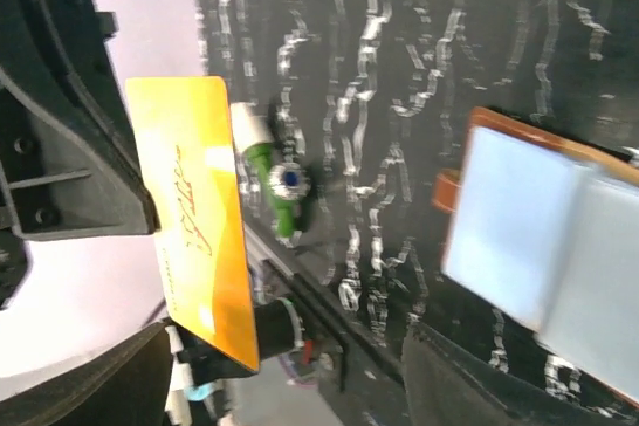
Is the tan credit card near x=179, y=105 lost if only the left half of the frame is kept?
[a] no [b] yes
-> [a]
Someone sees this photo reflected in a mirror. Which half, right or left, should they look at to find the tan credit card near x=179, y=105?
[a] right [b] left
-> [a]
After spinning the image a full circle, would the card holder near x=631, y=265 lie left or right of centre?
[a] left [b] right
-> [b]
